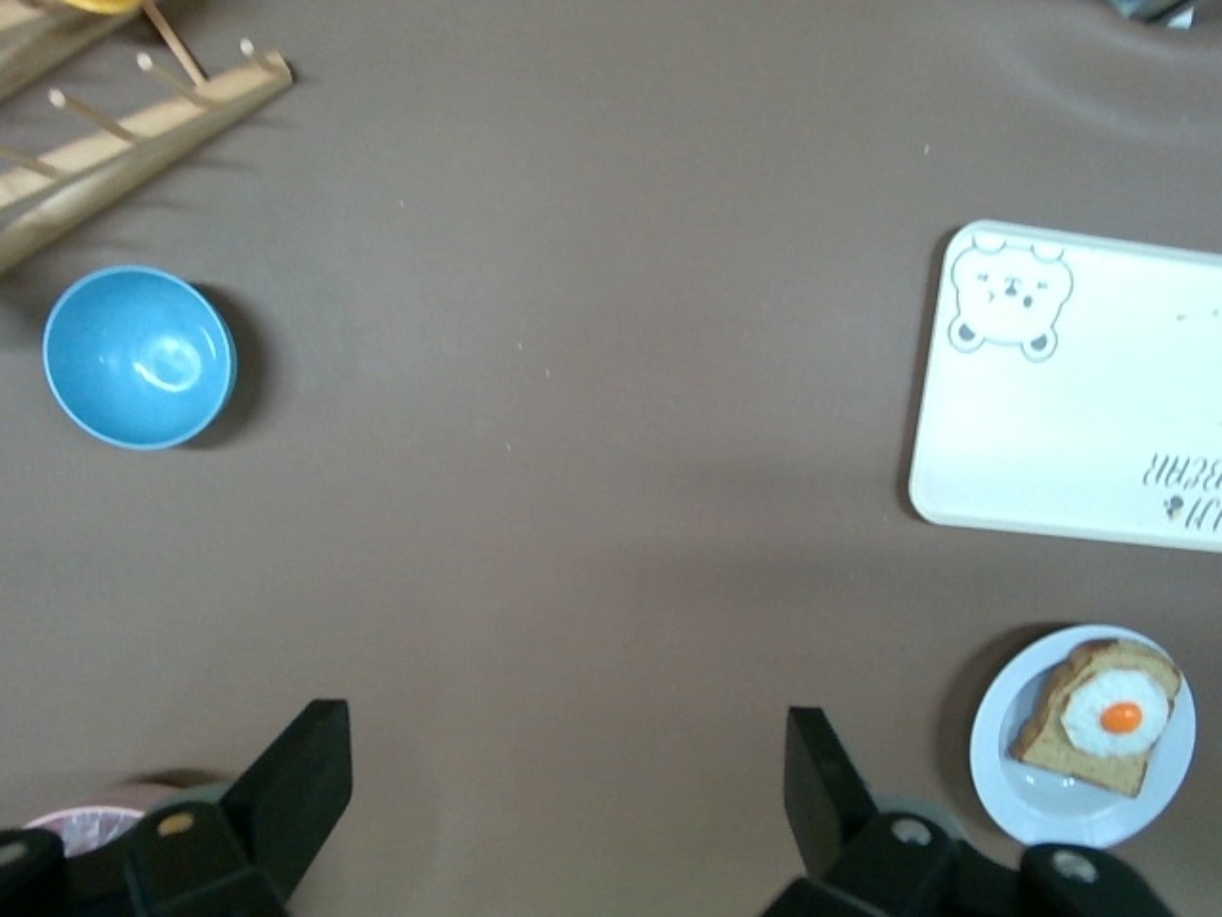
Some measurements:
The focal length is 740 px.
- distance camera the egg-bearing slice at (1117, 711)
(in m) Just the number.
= 0.657
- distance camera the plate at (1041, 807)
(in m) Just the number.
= 0.695
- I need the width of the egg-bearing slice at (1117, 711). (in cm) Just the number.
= 9.1
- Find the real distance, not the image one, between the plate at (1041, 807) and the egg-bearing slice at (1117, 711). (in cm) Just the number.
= 11.9
